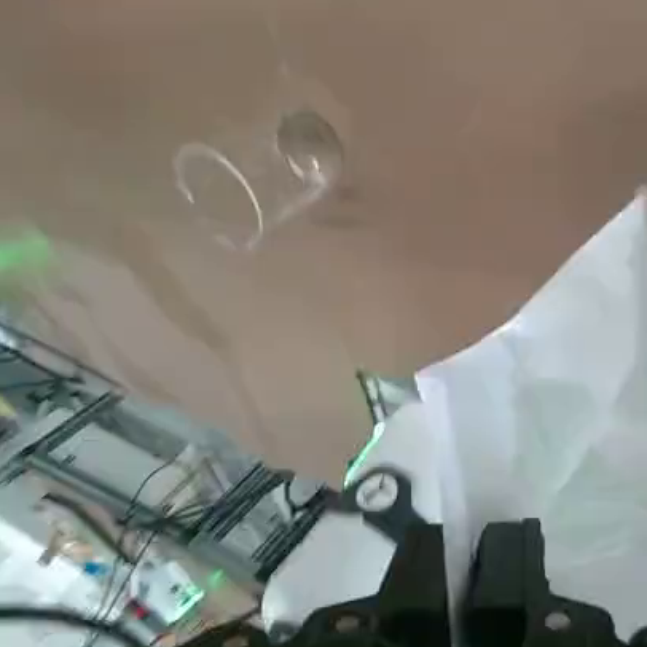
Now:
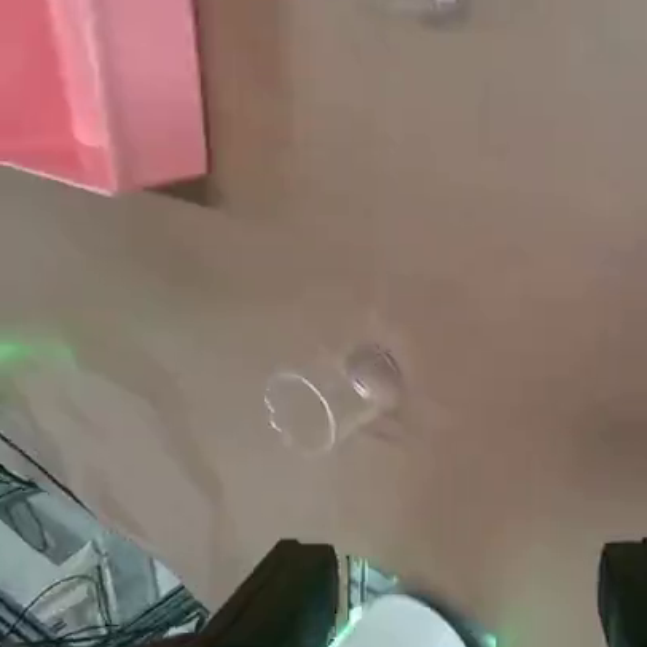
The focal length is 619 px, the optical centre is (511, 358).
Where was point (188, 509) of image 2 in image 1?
[205, 366]
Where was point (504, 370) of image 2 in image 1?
[443, 87]
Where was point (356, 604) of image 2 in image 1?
[379, 420]
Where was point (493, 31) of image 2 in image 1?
out of view
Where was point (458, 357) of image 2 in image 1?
[388, 90]
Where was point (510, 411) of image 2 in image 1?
[465, 143]
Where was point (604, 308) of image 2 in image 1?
out of view
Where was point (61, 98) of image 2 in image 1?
out of view
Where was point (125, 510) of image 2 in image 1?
[156, 384]
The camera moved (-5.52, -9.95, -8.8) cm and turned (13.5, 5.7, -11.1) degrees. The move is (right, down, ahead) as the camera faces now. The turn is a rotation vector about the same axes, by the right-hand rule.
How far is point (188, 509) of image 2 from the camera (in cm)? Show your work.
In image 1: (205, 366)
Lens distortion: small
With the camera's turn undone = (205, 366) rotated by (-13.5, -5.7, 11.1) degrees = (107, 448)
Shift in x = 107 - 188 = -81 px
Pixels from centre = 107 - 511 = -404 px
Depth = (focal length * move right - pixels from centre * move ahead) / shift = (619 * (-5.52) - (-404) * (-8.8)) / (-81) = (-3416.88 - 3555.2) / (-81) = -6972.08 / (-81) = 86.1 cm
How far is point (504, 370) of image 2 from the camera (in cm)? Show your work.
In image 1: (443, 87)
Lens distortion: small
With the camera's turn undone = (443, 87) rotated by (-13.5, -5.7, 11.1) degrees = (424, 231)
Shift in y = 231 - 370 = -139 px
Pixels from centre = 231 - 358 = -127 px
Depth = (focal length * move down - pixels from centre * move ahead) / shift = (619 * (-9.95) - (-127) * (-8.8)) / (-139) = (-6159.05 - 1117.6) / (-139) = -7276.65 / (-139) = 52.3 cm
